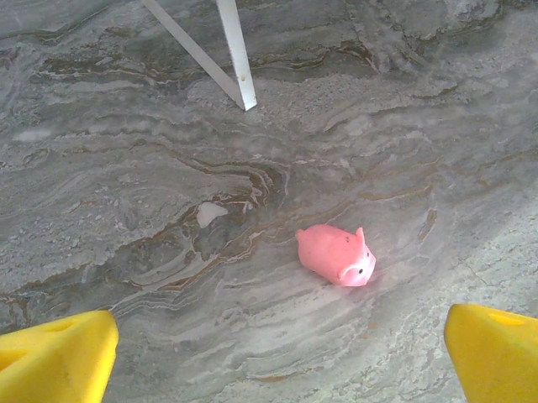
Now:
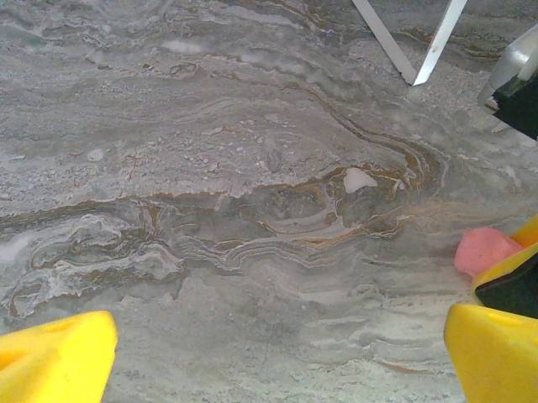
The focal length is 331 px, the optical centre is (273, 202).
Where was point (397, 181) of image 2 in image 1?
[245, 203]
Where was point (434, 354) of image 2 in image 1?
[300, 354]
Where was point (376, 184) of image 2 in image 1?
[226, 211]
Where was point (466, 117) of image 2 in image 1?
[299, 124]
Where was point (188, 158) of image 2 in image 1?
[51, 240]
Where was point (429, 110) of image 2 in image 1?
[265, 128]
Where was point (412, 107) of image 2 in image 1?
[250, 129]
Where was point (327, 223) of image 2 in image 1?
[187, 263]
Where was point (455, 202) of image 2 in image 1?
[299, 206]
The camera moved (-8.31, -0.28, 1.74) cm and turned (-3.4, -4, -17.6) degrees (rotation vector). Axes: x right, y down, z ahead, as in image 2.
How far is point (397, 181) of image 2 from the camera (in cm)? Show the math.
Same point in image 1: (245, 203)
Lens distortion: small
Corrected for the turn = (245, 203) rotated by (3.4, 4, 17.6) degrees = (272, 179)
Parallax in x = 272 − 397 = -125 px
Pixels from centre = 272 − 273 = -1 px
Depth = (focal length × move right − pixels from centre × move ahead) ÷ parallax = (331 × (-8.31) − (-1) × 1.74) ÷ (-125) = (-2750.61 − (-1.74)) ÷ (-125) = -2748.87 ÷ (-125) = 22.0 cm
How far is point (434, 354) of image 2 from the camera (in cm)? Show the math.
Same point in image 1: (300, 354)
Lens distortion: small
Corrected for the turn = (300, 354) rotated by (3.4, 4, 17.6) degrees = (279, 336)
Parallax in x = 279 − 434 = -155 px
Pixels from centre = 279 − 273 = 6 px
Depth = (focal length × move right − pixels from centre × move ahead) ÷ parallax = (331 × (-8.31) − 6 × 1.74) ÷ (-155) = (-2750.61 − 10.44) ÷ (-155) = -2761.05 ÷ (-155) = 17.8 cm
